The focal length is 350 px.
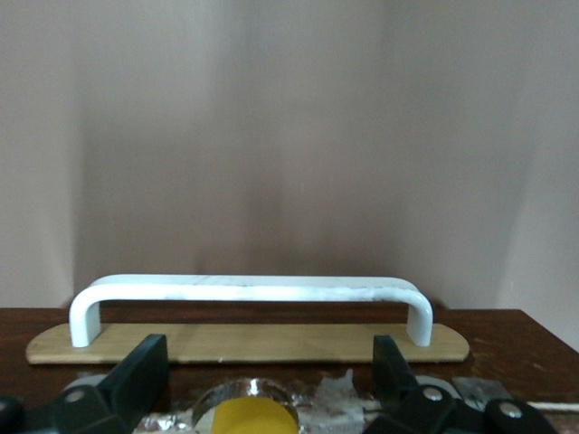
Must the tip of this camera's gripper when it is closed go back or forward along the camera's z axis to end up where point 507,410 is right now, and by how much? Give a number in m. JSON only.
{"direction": "back", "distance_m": 0.069}

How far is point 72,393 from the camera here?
10.3 cm

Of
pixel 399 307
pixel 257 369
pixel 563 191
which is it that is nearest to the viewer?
pixel 257 369

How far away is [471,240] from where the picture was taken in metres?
0.33

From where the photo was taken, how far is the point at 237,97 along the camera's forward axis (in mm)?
278

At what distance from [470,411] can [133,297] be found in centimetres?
16.0

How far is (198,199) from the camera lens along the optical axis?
30.2cm

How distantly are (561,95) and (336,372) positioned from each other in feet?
0.96

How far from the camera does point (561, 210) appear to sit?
0.32 meters

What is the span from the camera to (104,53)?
0.868 feet

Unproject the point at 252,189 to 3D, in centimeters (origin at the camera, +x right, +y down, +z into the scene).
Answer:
(-3.4, -2.7, 30.1)

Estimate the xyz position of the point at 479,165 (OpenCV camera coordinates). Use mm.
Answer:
(163, -49, 304)

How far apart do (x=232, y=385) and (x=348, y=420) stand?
0.05 meters

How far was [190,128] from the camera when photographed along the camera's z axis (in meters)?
0.28

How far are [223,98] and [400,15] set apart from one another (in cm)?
15.0

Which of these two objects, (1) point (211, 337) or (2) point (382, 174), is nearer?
(1) point (211, 337)

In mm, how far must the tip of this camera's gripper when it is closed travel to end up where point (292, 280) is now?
45

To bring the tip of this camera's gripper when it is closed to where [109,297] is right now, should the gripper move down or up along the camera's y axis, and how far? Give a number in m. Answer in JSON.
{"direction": "up", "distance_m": 0.021}

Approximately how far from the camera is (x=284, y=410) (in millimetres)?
135

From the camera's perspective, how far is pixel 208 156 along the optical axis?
29.1cm

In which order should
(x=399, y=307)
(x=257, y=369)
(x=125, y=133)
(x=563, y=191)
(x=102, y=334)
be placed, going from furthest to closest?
(x=563, y=191) > (x=125, y=133) > (x=399, y=307) > (x=102, y=334) > (x=257, y=369)

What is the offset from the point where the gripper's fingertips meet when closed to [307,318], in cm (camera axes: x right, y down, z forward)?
(2.0, 0.4, 7.2)

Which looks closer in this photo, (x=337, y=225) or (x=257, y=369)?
(x=257, y=369)

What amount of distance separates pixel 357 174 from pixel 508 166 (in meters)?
0.13

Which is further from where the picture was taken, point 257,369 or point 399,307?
point 399,307

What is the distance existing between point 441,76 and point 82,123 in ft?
0.95

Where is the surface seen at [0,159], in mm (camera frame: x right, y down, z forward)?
(-239, -50, 285)
